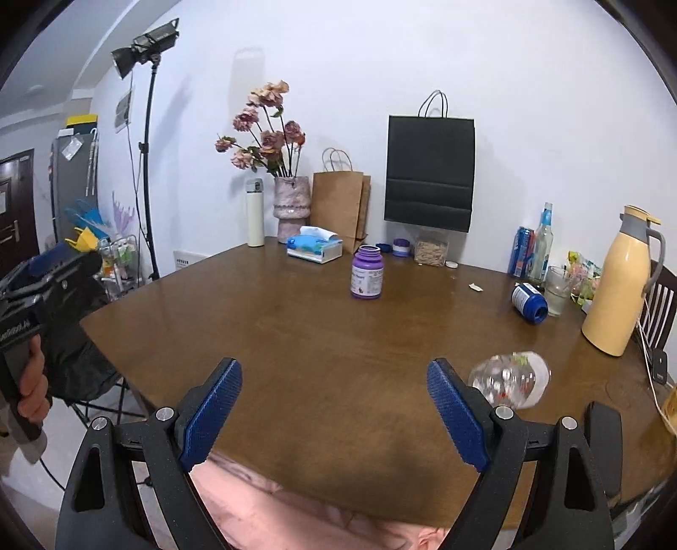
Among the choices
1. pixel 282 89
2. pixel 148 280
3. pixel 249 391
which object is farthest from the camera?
pixel 148 280

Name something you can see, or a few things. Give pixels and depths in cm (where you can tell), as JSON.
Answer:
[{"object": "clear glass cup", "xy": [510, 383]}, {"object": "yellow thermos", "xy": [618, 281]}, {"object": "purple bottle", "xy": [367, 273], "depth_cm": 50.2}, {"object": "blue jar", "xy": [529, 297], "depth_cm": 43.5}, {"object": "brown table", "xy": [339, 347], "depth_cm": 37.7}, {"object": "drinking glass", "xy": [557, 290]}]

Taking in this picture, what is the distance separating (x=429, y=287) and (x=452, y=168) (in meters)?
0.33

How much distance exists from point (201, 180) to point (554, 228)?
1.52 metres

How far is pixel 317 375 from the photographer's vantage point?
1.045ft

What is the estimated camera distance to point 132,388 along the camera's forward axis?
258mm

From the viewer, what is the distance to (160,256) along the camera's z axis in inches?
57.38

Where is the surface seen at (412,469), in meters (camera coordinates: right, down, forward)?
(0.073, 0.171, 0.194)

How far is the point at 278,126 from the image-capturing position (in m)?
0.85

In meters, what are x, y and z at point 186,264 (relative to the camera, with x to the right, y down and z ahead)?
(-0.877, -0.137, 1.357)

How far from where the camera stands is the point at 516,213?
671 millimetres

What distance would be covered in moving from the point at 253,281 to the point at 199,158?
3.033 ft

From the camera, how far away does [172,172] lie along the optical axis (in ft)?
3.83

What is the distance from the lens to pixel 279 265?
70.0 centimetres

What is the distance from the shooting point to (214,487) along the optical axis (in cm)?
20.6

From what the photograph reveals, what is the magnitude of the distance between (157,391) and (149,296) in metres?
0.33

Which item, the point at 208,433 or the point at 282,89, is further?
the point at 282,89

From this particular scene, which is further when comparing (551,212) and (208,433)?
(551,212)
